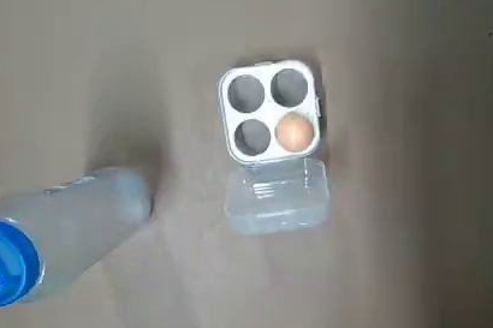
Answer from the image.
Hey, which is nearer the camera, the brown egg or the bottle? bottle
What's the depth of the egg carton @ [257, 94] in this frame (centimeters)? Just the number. 50.9
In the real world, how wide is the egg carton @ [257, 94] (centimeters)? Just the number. 10.5
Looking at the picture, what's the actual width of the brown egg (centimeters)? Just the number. 3.9
